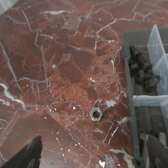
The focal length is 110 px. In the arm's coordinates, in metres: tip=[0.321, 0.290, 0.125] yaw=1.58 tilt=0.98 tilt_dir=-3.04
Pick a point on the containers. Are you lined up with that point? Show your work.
Containers: at (129, 83)
Spot straight below the gripper: (101, 142)
Offset right in the image ~ 0.056 m
Offset up in the image ~ 0.083 m
Image right, in the arm's axes = (cos(yaw), sin(yaw)) = (cos(1.58), sin(1.58)) = (-0.009, 1.000)
Image up, in the arm's axes = (-sin(yaw), cos(yaw)) = (-1.000, -0.009)
Move = offset right * image right + offset up * image up = 0.056 * (-0.009, 1.000) + 0.083 * (-1.000, -0.009) = (-0.084, 0.055) m
New position = tip + move = (0.321, 0.290) + (-0.084, 0.055) = (0.237, 0.345) m
Length of the move = sqrt((-0.084)**2 + 0.055**2) = 0.100 m
Lined up (within 0.02 m)? 0.100 >= 0.02, so no
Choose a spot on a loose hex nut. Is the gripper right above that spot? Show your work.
Loose hex nut: at (95, 114)
Spot straight below the gripper: (101, 142)
Offset right in the image ~ -0.009 m
Offset up in the image ~ 0.047 m
Image right, in the arm's axes = (cos(yaw), sin(yaw)) = (cos(1.58), sin(1.58)) = (-0.009, 1.000)
Image up, in the arm's axes = (-sin(yaw), cos(yaw)) = (-1.000, -0.009)
Move = offset right * image right + offset up * image up = -0.009 * (-0.009, 1.000) + 0.047 * (-1.000, -0.009) = (-0.047, -0.009) m
New position = tip + move = (0.321, 0.290) + (-0.047, -0.009) = (0.274, 0.281) m
Length of the move = sqrt((-0.047)**2 + (-0.009)**2) = 0.048 m
Lined up (within 0.02 m)? 0.048 >= 0.02, so no
